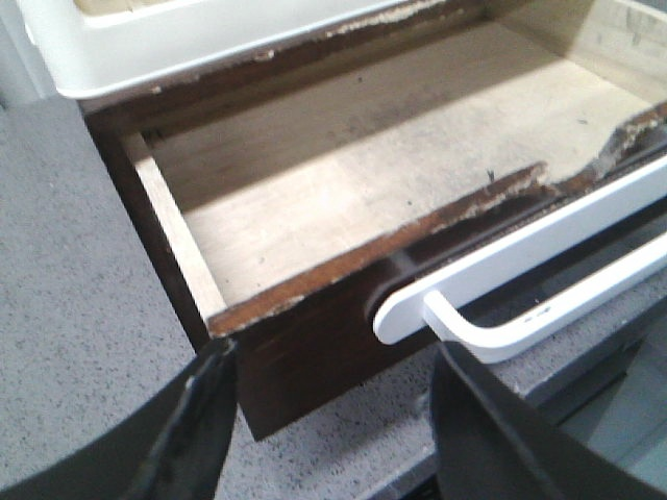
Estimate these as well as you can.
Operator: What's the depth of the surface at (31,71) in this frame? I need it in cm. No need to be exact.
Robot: 64
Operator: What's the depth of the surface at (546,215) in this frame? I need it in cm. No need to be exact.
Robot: 21
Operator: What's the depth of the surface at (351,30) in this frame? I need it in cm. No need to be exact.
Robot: 25
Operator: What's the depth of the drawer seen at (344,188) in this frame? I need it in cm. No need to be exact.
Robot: 31
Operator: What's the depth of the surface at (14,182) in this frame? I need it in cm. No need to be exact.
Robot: 54
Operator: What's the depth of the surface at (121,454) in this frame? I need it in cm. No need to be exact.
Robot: 7
